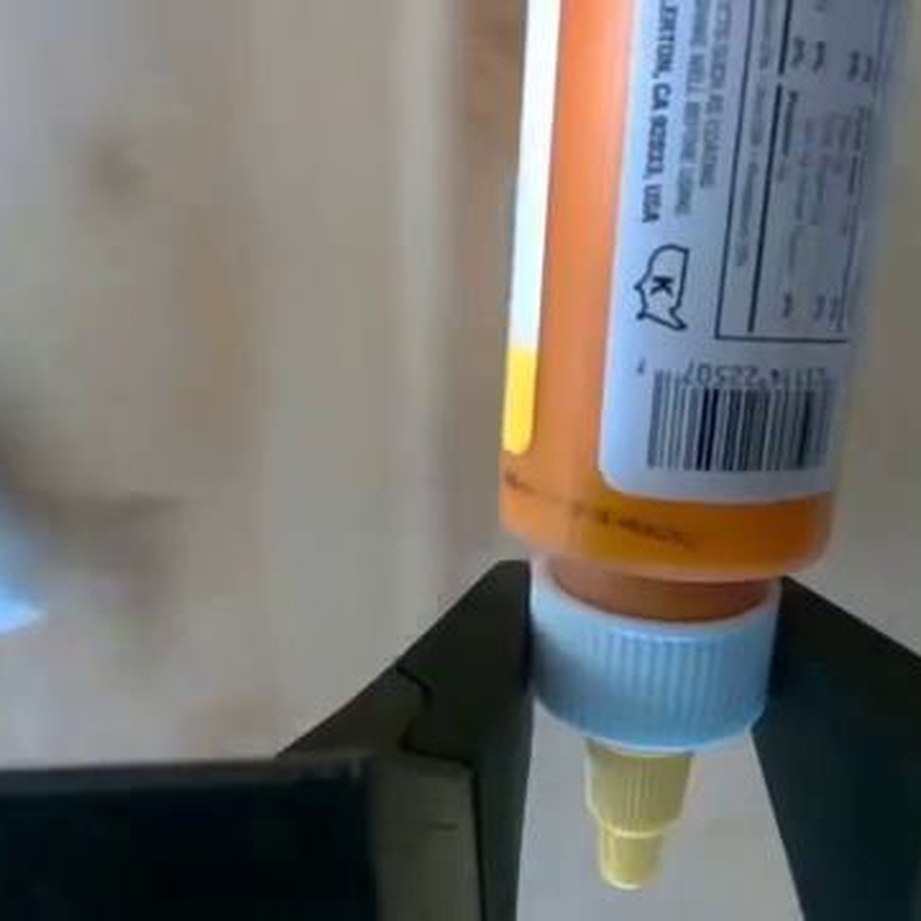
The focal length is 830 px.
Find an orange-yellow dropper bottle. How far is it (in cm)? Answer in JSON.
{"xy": [702, 101], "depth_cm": 6.6}
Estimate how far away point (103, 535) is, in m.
0.137
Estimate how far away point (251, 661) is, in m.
0.141
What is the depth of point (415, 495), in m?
0.130
